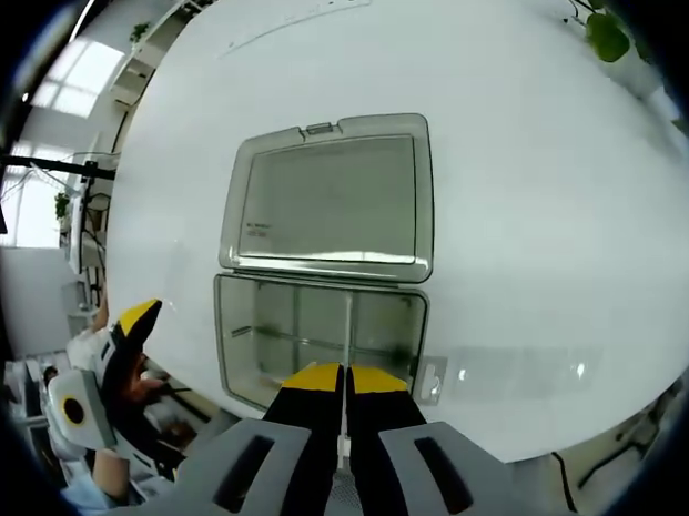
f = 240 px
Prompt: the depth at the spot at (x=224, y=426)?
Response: 22.1 cm.

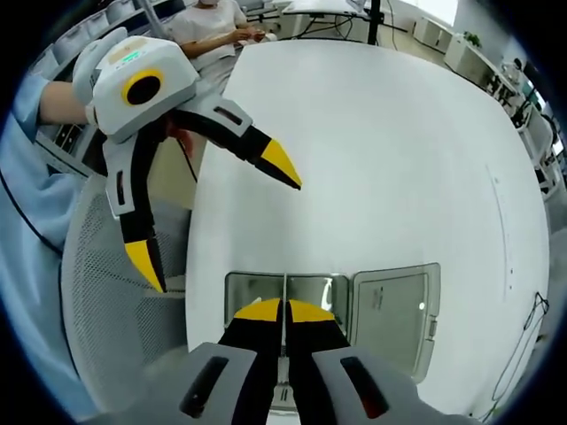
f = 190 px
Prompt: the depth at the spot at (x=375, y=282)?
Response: 16.4 cm.

